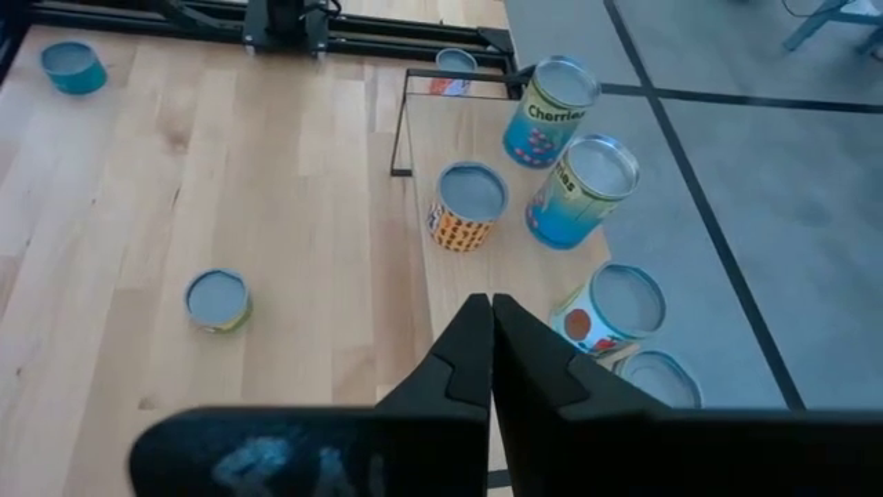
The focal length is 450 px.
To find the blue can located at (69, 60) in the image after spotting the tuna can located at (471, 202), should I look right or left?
left

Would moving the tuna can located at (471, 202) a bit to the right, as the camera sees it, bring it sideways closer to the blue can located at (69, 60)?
no

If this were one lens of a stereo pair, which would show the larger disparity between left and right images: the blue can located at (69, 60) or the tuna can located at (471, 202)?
the tuna can

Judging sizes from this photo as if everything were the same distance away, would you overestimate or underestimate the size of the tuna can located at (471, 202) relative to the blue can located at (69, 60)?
overestimate

